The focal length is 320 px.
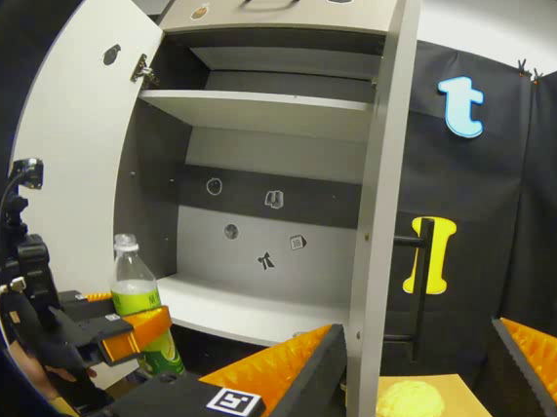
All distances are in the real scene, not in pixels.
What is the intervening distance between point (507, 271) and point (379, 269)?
1.11 meters

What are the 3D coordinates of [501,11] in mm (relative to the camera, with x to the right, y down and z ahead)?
(1185, -1385, 1154)

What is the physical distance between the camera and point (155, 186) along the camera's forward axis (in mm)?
698

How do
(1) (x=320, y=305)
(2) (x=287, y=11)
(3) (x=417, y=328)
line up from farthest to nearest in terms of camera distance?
(1) (x=320, y=305), (2) (x=287, y=11), (3) (x=417, y=328)

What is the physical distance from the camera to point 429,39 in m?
1.07

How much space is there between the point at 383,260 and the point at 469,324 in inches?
43.36

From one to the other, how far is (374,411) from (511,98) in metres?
1.33

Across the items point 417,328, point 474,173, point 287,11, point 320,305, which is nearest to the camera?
point 417,328

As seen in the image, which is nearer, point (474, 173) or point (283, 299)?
point (283, 299)

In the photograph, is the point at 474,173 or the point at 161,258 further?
the point at 474,173

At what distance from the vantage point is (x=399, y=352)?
3.263 ft

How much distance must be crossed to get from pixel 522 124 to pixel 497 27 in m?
0.85

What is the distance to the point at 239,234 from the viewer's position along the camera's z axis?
79.3 centimetres

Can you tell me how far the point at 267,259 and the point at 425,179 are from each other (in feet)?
2.05

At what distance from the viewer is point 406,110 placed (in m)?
0.19

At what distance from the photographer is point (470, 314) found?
0.96 m

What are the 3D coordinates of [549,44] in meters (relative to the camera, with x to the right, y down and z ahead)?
(1.534, -1.186, 1.106)

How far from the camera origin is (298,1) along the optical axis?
1.535 feet

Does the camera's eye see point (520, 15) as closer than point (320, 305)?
No

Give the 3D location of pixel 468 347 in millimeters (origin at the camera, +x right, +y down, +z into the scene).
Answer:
(682, 662, 964)

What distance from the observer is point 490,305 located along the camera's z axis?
37.44 inches

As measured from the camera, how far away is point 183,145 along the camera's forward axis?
0.79 meters

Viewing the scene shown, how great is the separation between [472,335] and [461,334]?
0.05 m
